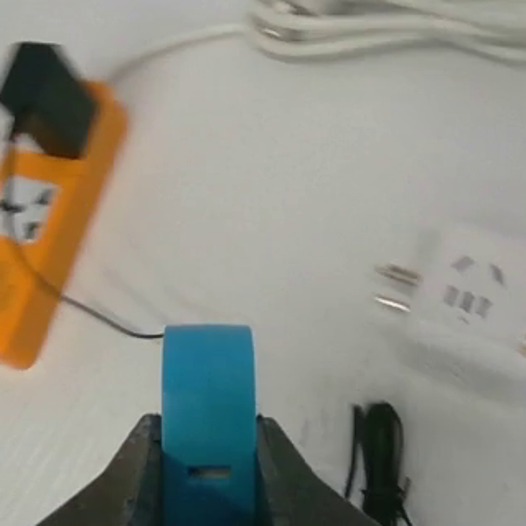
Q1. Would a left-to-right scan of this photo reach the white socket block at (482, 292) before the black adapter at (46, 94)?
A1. No

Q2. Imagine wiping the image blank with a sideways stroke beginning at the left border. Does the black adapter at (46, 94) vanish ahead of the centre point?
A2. Yes

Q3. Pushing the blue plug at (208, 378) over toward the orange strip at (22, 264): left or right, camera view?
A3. Left

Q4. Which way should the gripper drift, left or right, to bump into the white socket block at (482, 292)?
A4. Right

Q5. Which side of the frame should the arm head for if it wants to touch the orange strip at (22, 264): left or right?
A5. Left

